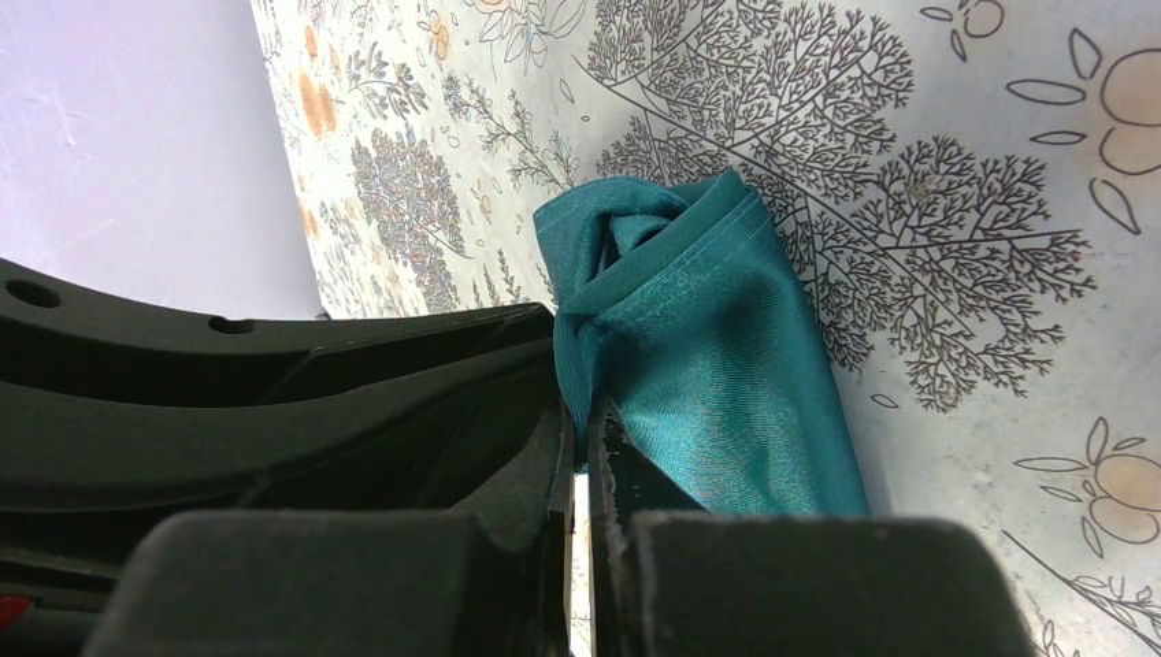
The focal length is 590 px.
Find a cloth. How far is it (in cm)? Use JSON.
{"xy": [687, 329], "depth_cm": 12.9}
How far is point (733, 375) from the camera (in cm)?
13.5
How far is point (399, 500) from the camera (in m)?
0.129
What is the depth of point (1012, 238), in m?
0.097
